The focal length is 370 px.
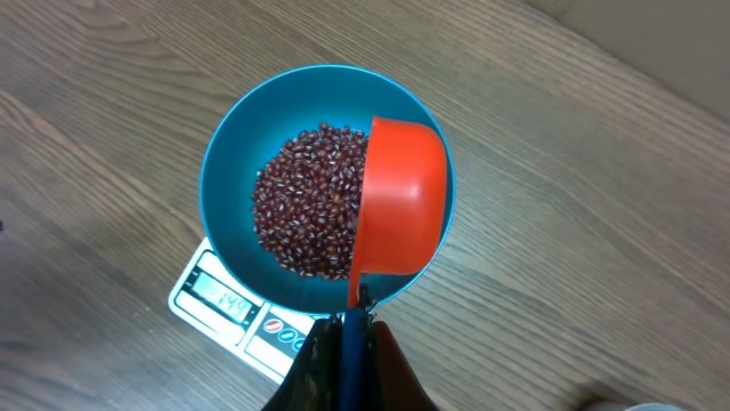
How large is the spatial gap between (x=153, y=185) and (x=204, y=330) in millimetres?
142

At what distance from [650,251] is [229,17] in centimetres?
46.5

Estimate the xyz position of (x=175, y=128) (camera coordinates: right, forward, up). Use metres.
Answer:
(-0.179, 0.353, 0.072)

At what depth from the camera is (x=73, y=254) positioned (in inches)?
13.11

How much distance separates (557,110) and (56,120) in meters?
0.486

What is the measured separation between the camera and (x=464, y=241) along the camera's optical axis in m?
0.338

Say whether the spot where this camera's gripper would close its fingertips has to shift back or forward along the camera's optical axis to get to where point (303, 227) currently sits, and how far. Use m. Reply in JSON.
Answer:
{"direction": "forward", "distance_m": 0.186}

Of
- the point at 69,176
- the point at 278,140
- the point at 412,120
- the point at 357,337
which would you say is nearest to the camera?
the point at 357,337

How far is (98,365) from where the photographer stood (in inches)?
12.52

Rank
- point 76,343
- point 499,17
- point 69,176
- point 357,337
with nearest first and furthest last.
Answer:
1. point 357,337
2. point 76,343
3. point 69,176
4. point 499,17

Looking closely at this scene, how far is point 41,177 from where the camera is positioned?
1.129 ft

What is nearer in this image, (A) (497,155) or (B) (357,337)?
(B) (357,337)

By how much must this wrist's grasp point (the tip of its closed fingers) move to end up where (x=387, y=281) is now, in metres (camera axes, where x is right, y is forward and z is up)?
(0.018, 0.165, -0.019)

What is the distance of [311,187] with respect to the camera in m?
0.286

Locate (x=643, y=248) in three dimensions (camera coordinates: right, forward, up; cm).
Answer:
(26.1, 33.9, -4.1)

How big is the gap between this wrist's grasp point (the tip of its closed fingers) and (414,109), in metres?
0.191

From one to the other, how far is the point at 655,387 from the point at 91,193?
21.12 inches

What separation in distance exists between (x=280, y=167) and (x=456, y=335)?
0.689 feet

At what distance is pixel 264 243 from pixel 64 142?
236mm

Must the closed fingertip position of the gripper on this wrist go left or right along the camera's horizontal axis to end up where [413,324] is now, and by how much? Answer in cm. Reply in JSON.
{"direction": "right", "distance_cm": 4.6}

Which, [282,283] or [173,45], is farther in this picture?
[173,45]

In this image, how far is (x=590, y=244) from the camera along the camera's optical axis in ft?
1.113

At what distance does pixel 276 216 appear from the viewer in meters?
0.286

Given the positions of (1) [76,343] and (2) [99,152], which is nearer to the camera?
(1) [76,343]

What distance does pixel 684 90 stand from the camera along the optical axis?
14.09 inches

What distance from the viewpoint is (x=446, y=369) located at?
1.053 feet

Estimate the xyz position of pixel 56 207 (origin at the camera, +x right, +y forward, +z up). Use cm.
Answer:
(-28.3, 34.0, -0.3)
